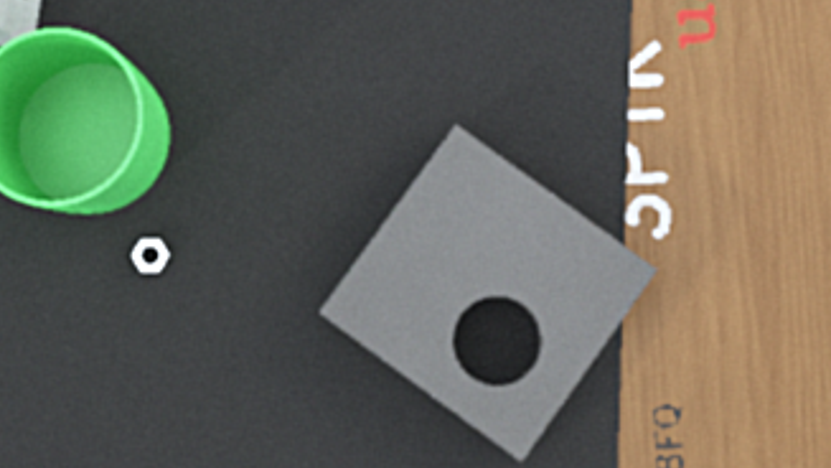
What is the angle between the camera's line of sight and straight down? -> about 3 degrees
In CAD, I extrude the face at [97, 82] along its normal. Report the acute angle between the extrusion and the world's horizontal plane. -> about 90 degrees
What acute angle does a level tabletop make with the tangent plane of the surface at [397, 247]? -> about 0 degrees
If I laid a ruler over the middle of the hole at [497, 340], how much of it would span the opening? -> about 27 millimeters
